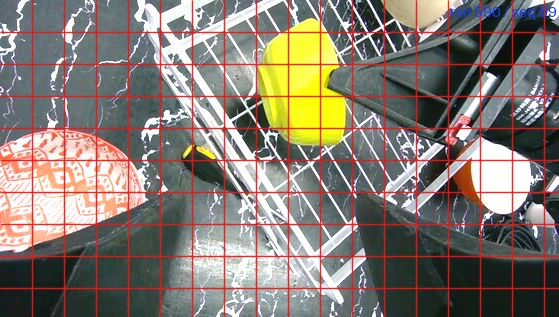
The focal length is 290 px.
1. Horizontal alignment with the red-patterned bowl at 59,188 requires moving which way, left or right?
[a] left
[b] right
[a]
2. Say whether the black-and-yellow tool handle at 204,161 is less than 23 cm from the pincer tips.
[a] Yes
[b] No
[a]
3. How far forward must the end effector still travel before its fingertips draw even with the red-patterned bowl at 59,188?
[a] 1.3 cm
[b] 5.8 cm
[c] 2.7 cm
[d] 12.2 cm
[b]
